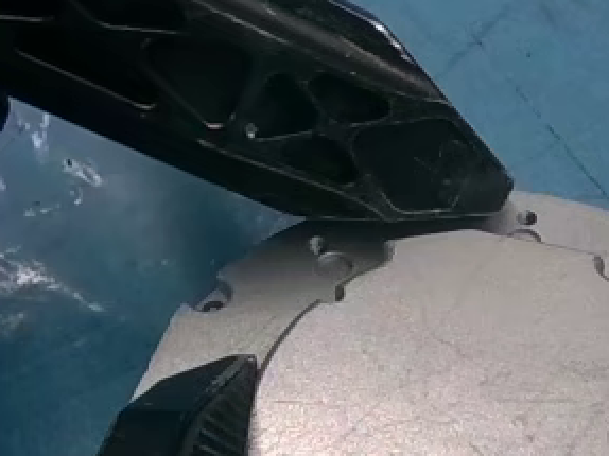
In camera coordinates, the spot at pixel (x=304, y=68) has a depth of 104 millimeters.
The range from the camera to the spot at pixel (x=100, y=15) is 102 millimeters.
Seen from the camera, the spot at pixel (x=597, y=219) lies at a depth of 121 millimeters.
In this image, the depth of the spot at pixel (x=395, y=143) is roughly 112 millimeters.
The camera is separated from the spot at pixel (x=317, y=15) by 107 millimeters.
